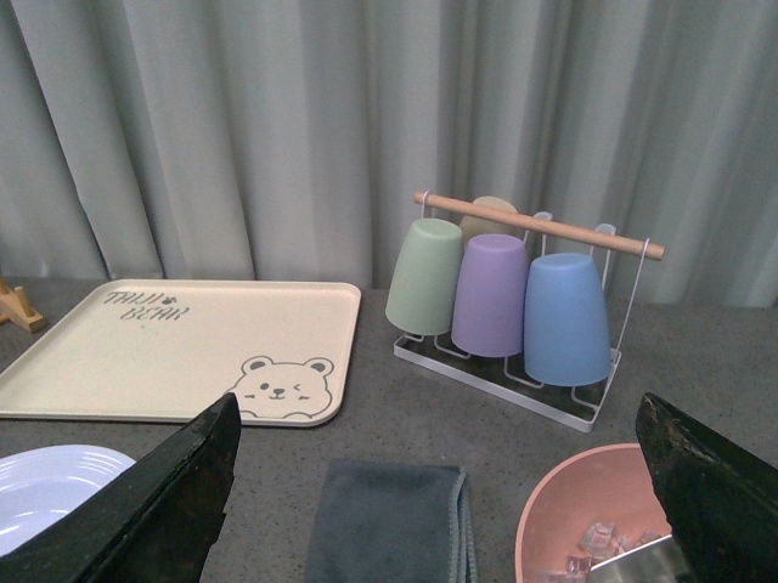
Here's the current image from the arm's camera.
Q1. Swinging the camera left or right: which one points it more at the pink bowl located at (571, 511)?
A1. Right.

Q2. Should the camera pan left to bring the cup stand located at (511, 383) to the centre of the shot?
A2. No.

